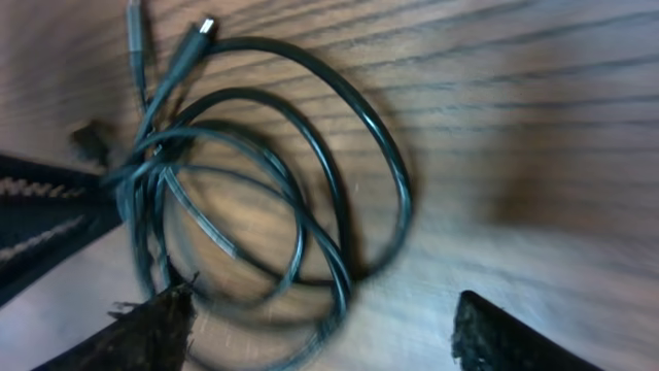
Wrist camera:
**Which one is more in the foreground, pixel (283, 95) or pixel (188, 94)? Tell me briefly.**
The closer one is pixel (283, 95).

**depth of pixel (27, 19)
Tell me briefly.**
I'd estimate 20.6 cm.

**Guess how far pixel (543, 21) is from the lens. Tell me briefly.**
Pixel (543, 21) sits about 9.3 cm away.

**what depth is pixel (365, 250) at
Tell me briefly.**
Maybe 14.1 cm.

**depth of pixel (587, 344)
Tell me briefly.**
Roughly 11.1 cm from the viewpoint.

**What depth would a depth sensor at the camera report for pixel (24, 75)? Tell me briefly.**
22.6 cm.

